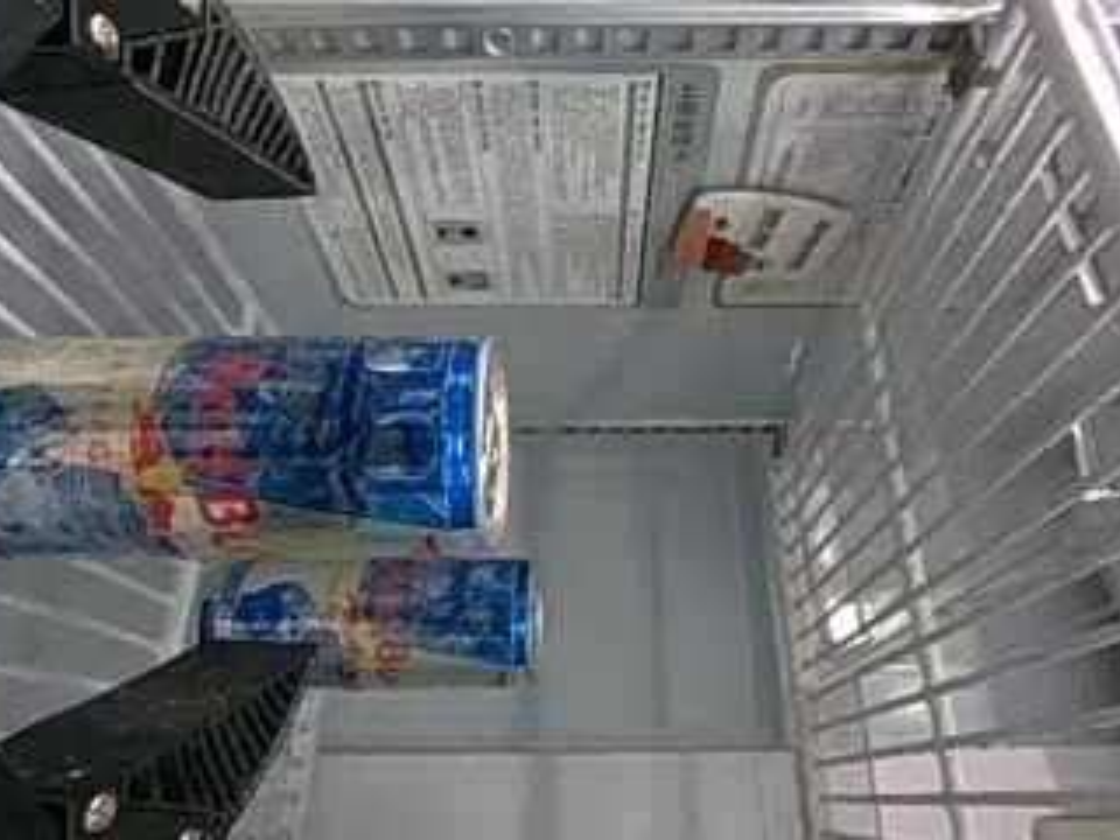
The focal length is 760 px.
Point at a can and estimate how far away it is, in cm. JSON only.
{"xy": [211, 446], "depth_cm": 15.8}
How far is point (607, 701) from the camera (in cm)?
45.0
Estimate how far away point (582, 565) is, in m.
0.485
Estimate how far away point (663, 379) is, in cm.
43.6
